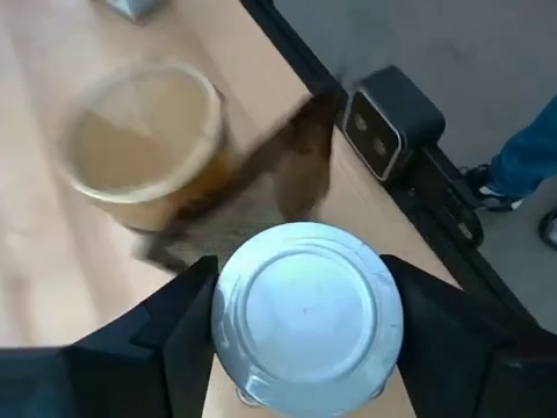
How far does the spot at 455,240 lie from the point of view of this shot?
The distance from the camera to the spot at 455,240 is 20.5 centimeters.

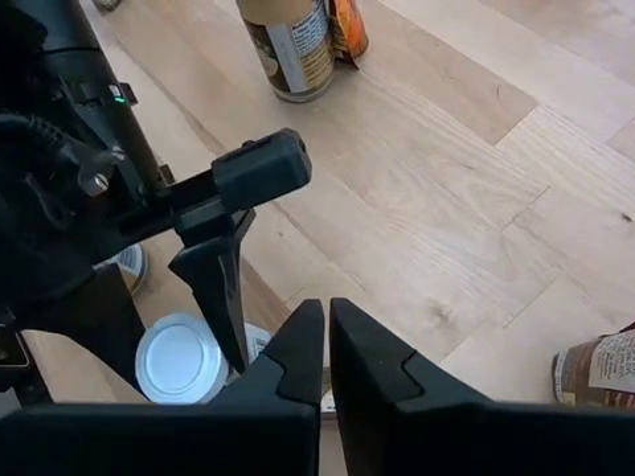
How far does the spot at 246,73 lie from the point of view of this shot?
The distance from the camera to the spot at 246,73 is 38.2 centimeters.

